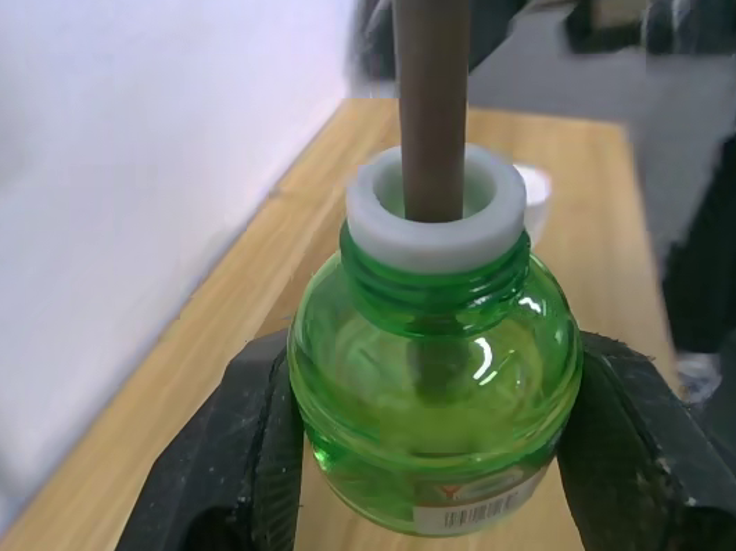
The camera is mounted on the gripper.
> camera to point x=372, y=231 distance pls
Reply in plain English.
The camera sees point x=372, y=231 at a depth of 6.2 cm.
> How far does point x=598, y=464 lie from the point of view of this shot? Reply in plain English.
From where the picture was taken, point x=598, y=464 is about 7.2 cm away.
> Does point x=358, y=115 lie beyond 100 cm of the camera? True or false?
False
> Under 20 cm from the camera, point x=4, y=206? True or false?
False
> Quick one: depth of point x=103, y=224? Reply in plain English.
In this image, the depth of point x=103, y=224 is roughly 30.8 cm.
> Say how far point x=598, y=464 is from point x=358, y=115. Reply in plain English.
Point x=358, y=115 lies at a distance from point x=598, y=464 of about 60.1 cm.
